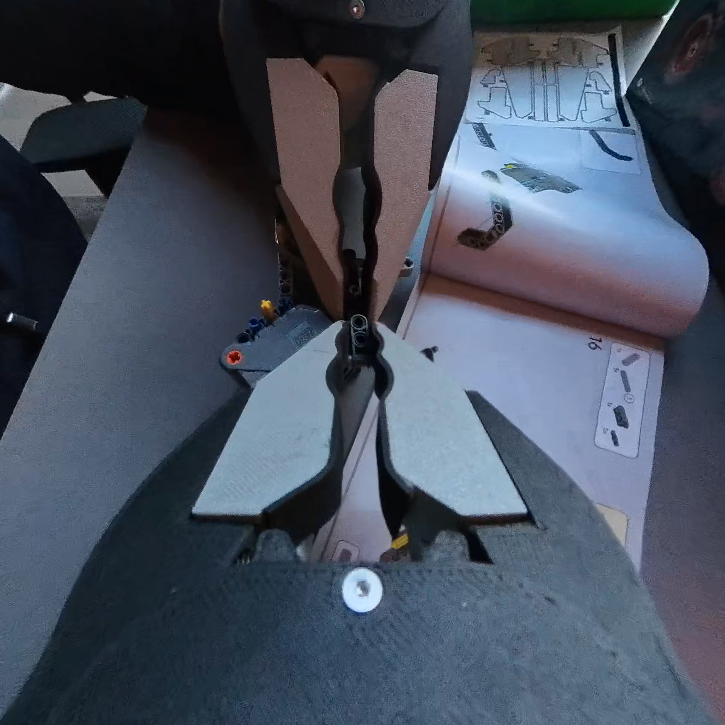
What's the depth to the spot at (165, 120)?
Around 27cm
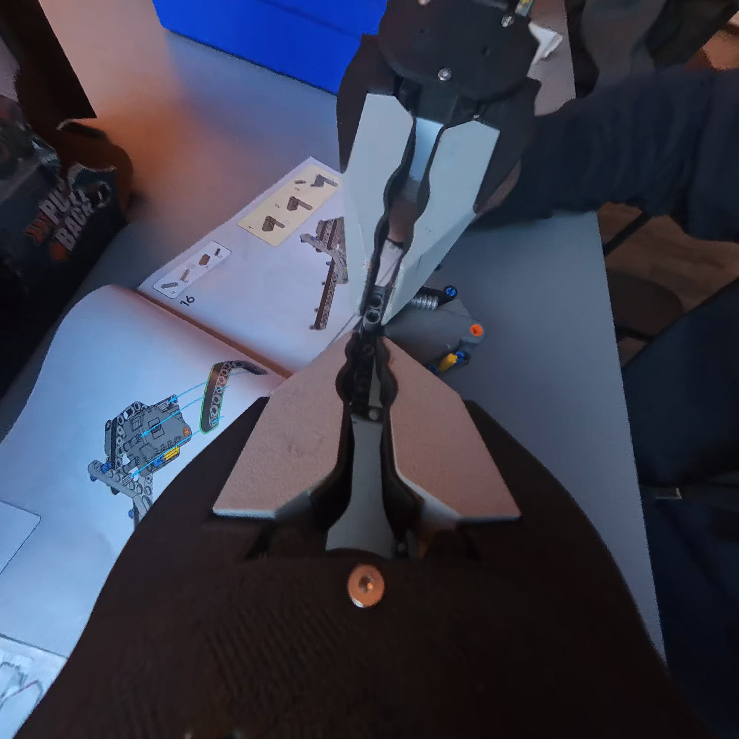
What's the depth to the spot at (90, 381)?
Around 16cm
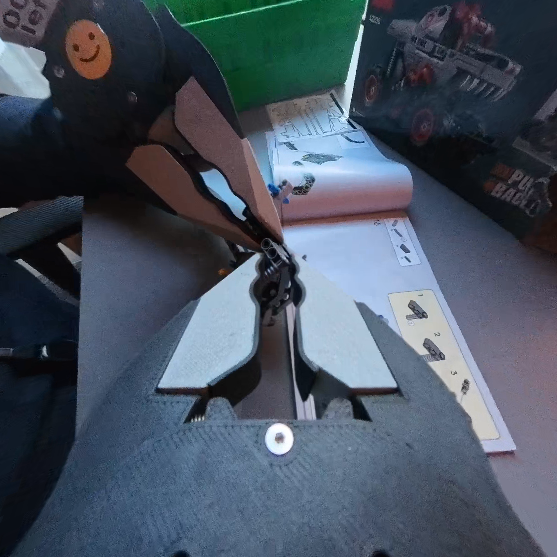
What's the depth to the spot at (502, 30)?
Around 16cm
